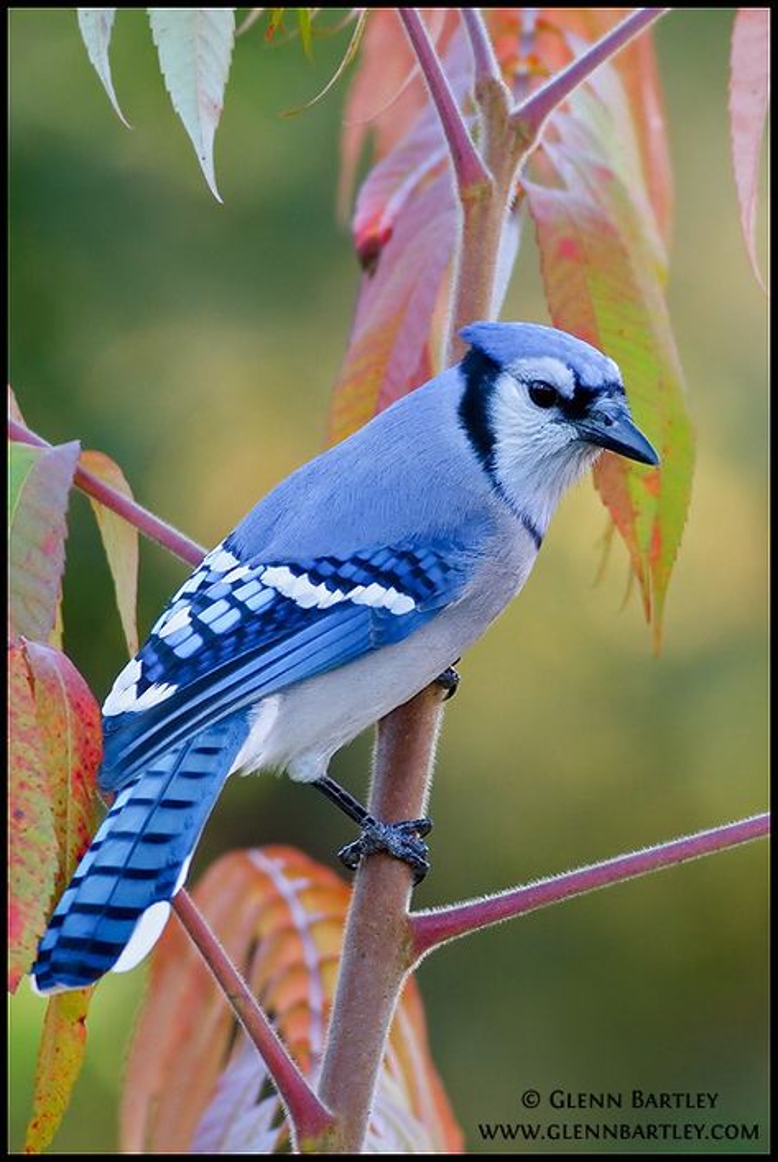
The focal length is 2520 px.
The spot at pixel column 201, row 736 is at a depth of 713 millimetres.
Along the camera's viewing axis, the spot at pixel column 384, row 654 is 766 millimetres out.
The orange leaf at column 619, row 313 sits 727 millimetres from the camera.
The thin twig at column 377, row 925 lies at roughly 664 millimetres from the camera.
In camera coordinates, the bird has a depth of 759 millimetres.
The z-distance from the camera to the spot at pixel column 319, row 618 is 754 millimetres.
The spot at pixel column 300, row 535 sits 768 millimetres from the camera.
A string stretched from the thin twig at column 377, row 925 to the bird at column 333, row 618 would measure 125 millimetres.
